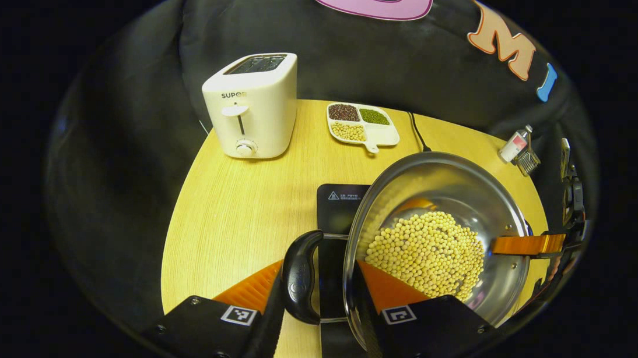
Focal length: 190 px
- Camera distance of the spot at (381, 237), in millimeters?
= 186
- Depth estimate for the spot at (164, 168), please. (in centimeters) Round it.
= 45
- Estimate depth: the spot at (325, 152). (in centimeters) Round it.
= 31
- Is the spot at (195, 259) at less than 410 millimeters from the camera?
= yes
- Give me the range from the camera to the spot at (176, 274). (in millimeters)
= 167
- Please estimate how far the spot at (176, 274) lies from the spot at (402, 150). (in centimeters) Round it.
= 45
